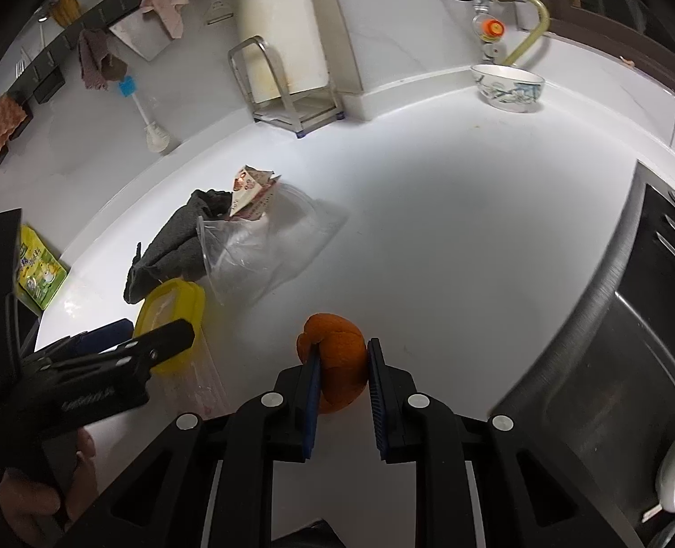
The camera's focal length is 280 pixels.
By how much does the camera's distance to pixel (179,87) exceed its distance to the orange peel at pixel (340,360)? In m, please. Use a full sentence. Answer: Subtracting the depth of the orange peel at pixel (340,360) from that of pixel (179,87) gives 0.265 m.
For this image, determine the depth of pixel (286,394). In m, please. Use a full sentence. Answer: Pixel (286,394) appears at a camera distance of 0.082 m.
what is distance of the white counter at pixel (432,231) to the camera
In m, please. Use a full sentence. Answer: The estimated depth of the white counter at pixel (432,231) from the camera is 0.189 m.
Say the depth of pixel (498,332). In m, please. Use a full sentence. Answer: Pixel (498,332) has a depth from the camera of 0.132 m.
